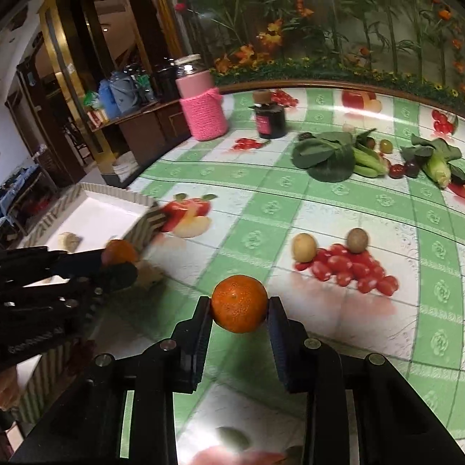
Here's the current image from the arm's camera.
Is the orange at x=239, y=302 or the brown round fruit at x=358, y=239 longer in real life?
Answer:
orange
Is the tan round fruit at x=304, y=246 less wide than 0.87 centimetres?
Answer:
Nope
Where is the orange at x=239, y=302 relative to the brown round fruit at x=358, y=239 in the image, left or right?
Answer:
left
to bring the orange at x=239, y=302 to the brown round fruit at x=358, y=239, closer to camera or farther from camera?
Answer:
farther
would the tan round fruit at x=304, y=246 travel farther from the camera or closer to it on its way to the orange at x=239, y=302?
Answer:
closer
